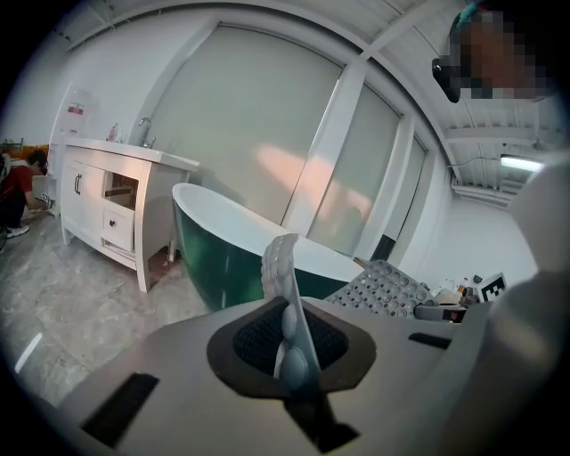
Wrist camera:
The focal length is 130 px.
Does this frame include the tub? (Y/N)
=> Y.
